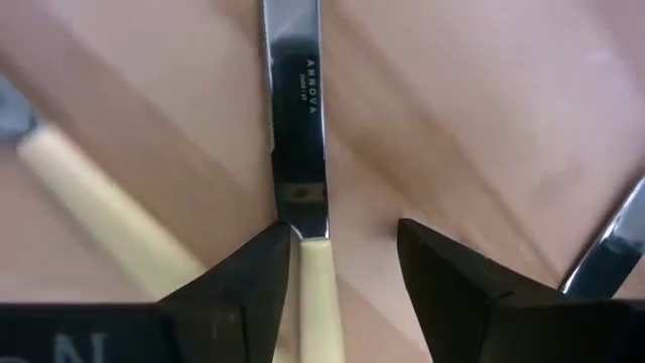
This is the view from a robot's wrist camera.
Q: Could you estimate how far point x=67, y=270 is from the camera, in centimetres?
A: 10.0 cm.
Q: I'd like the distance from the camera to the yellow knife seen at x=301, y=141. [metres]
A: 0.094 m.
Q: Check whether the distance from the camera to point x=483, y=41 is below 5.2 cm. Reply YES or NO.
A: NO.
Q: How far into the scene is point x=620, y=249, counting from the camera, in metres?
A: 0.119 m.
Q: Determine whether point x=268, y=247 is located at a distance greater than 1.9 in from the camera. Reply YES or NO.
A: YES.
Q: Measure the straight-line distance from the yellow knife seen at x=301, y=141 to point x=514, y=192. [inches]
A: 2.9 in.
